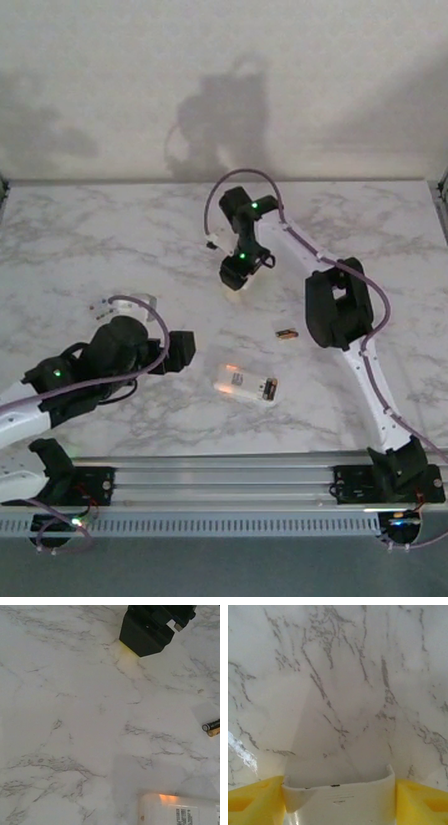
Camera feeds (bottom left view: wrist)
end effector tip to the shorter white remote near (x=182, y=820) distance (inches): 7.4
